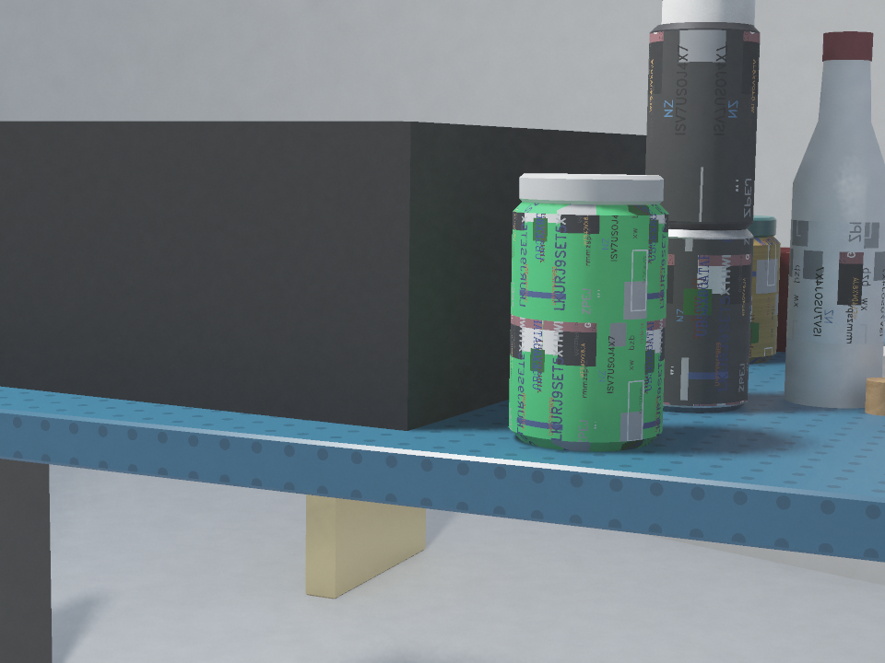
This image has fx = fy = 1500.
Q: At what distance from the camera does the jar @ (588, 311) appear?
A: Maybe 76.7 centimeters.
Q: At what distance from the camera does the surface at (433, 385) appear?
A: Maybe 85.6 centimeters.
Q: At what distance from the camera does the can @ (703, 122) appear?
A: Maybe 88.4 centimeters.
